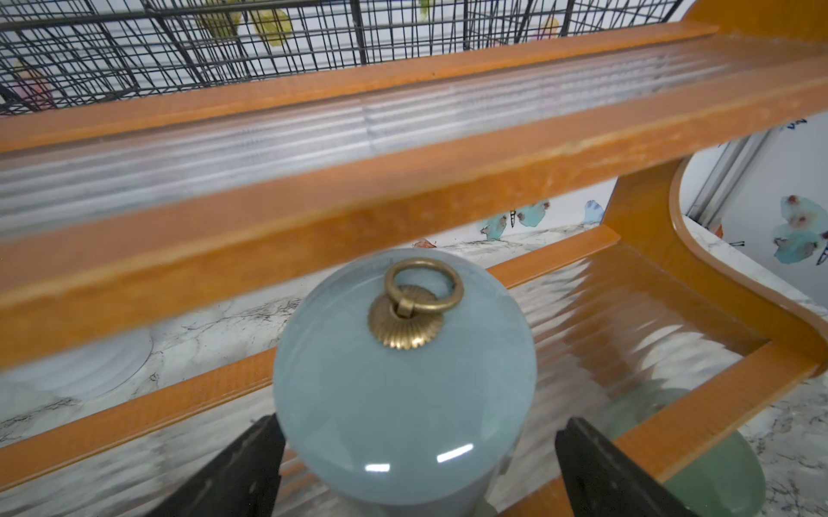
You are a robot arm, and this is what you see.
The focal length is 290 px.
Which gripper-frame move puts the fingers right at the pale blue tea canister? In centimeters, please. -> 0.3 centimetres left, 3.1 centimetres up and 0.6 centimetres back.
